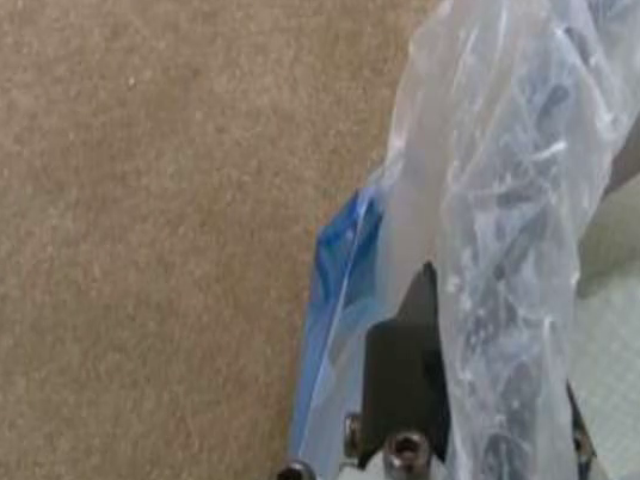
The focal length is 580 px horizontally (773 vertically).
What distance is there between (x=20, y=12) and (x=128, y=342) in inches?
7.24

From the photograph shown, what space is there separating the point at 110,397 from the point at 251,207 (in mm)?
128

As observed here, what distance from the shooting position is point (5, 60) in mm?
409

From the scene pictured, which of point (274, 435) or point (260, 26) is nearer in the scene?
point (274, 435)

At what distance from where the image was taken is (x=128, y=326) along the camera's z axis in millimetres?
372

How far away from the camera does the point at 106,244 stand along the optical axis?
385 mm

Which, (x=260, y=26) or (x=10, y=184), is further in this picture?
(x=260, y=26)

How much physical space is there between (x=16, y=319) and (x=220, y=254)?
0.120 m

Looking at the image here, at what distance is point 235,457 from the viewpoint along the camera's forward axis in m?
0.361

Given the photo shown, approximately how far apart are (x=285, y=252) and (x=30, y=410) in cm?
16.7

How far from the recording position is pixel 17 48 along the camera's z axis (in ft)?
1.354

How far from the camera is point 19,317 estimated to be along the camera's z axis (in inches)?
14.23

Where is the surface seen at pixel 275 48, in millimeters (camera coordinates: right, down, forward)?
(-31, -106, 455)

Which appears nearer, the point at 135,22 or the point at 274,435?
the point at 274,435

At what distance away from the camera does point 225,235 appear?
402 mm

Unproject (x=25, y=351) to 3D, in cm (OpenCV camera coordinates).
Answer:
(-16.8, 4.9, 35.6)

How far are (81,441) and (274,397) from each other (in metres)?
0.112

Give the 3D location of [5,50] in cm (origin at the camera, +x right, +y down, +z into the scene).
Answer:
(-19.9, -8.9, 41.1)

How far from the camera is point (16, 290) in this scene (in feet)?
1.200

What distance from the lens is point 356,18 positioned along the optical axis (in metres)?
0.480

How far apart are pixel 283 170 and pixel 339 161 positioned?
42 millimetres
